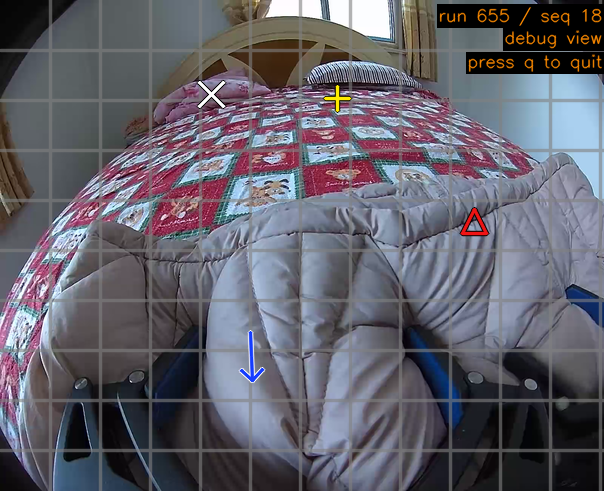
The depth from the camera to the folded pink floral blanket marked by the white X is 76 centimetres.
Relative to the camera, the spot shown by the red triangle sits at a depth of 9 centimetres.
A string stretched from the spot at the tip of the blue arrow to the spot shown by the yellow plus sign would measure 83 centimetres.
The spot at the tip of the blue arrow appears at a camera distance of 7 centimetres.
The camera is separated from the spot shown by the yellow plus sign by 64 centimetres.
